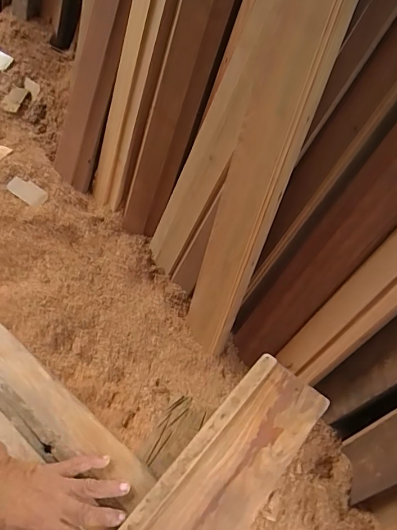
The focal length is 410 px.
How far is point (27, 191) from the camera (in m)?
1.070
